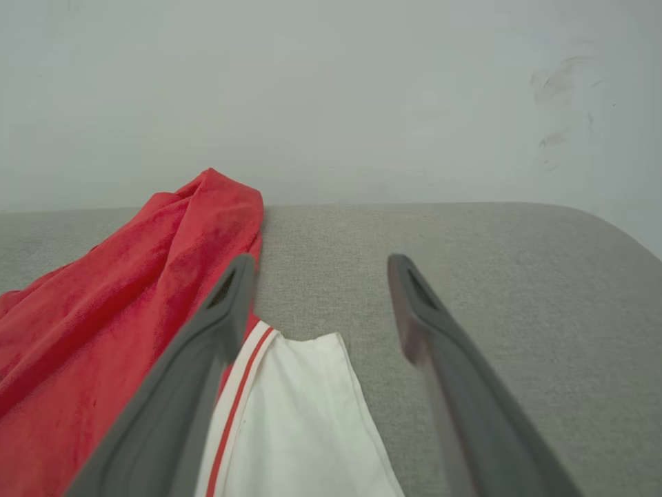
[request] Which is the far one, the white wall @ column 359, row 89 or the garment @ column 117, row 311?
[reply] The white wall
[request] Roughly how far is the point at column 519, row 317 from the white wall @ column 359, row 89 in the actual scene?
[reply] 41.1 centimetres
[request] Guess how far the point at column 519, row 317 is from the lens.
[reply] 26.3 centimetres
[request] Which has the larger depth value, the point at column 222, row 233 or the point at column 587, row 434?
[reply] The point at column 222, row 233
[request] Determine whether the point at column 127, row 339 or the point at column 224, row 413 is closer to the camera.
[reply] The point at column 224, row 413
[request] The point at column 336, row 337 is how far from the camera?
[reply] 23.5 centimetres
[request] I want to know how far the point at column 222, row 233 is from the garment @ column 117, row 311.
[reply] 10.8 centimetres
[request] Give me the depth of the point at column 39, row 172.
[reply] 61.8 centimetres
